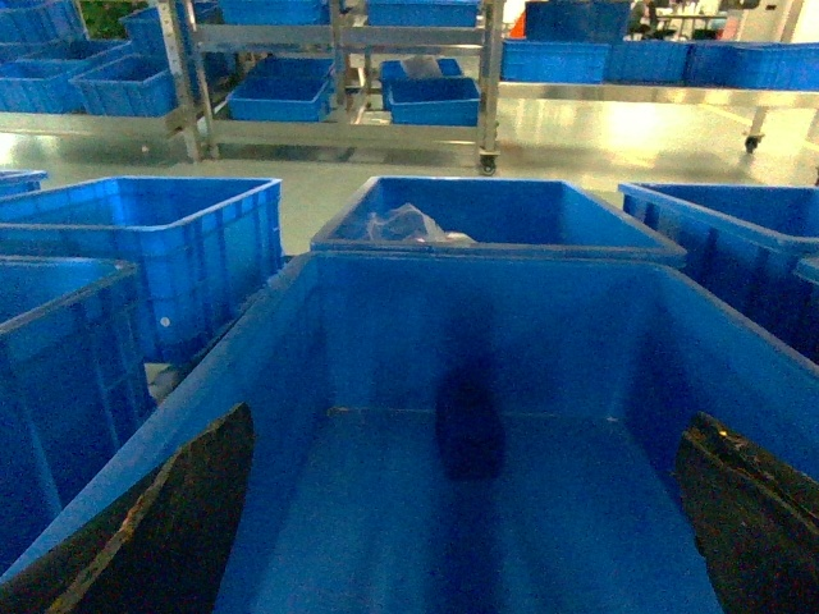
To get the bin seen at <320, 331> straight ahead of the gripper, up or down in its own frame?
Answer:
down
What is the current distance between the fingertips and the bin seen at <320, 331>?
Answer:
15.1 inches
